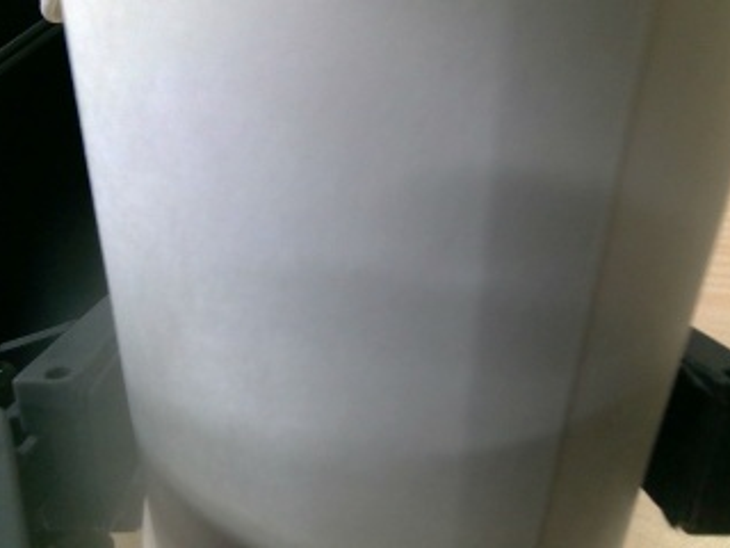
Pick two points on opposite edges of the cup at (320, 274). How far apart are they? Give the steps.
True size ≈ 6.8 cm
Endpoints: (108, 274), (703, 274)
Size in pixels = 703 - 108 = 595 px
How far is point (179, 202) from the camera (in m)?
0.05
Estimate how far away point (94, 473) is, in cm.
6.8
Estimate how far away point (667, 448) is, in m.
0.07
